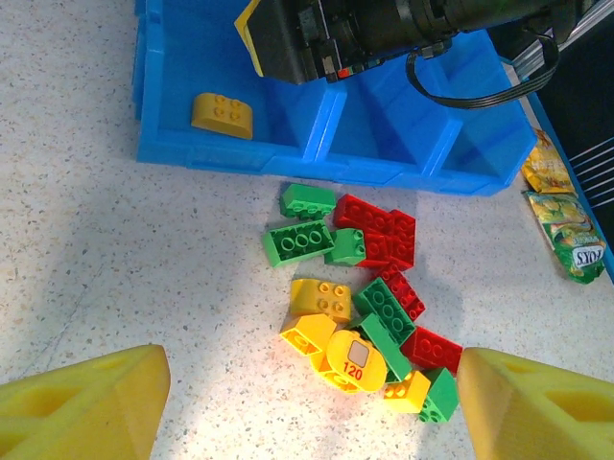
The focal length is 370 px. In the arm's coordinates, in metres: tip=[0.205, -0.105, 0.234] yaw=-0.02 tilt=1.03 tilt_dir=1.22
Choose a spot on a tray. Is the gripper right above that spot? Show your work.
Tray: pixel (231, 158)
Where the gripper would land: (165, 400)
Error right in the image ≈ 0.015 m
Error up in the image ≈ 0.193 m
Image right, in the arm's axes = (cos(yaw), sin(yaw)) = (cos(-0.02), sin(-0.02)) = (1.000, -0.020)
Image up, in the arm's axes = (-sin(yaw), cos(yaw)) = (0.020, 1.000)
Move = error right × image right + error up × image up = 0.015 × (1.000, -0.020) + 0.193 × (0.020, 1.000) = (0.019, 0.193) m
Goal = tip + move = (0.205, -0.105) + (0.019, 0.193) = (0.224, 0.088) m
Length of the move = √(0.019² + 0.193²) = 0.194 m
Lined up (within 0.02 m)? 0.194 ≥ 0.02, so no
